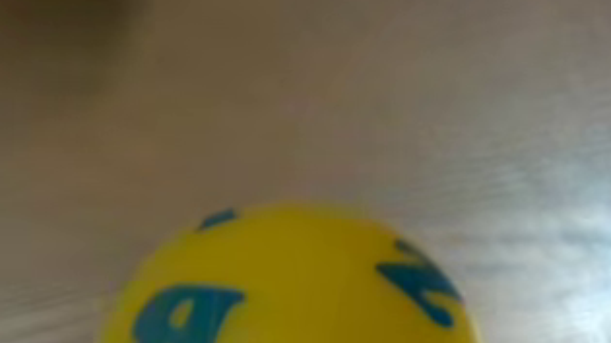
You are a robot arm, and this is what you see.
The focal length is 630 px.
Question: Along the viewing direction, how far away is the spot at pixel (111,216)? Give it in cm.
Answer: About 19.2 cm.

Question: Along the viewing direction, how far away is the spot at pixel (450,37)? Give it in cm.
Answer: About 17.4 cm.

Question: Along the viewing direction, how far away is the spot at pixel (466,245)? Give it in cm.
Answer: About 19.7 cm.

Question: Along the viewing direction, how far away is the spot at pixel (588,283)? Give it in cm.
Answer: About 20.2 cm.

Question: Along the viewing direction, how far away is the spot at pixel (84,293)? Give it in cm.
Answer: About 20.2 cm.

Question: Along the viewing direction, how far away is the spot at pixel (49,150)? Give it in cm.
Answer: About 18.4 cm.

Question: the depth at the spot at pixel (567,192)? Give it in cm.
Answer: About 19.0 cm.

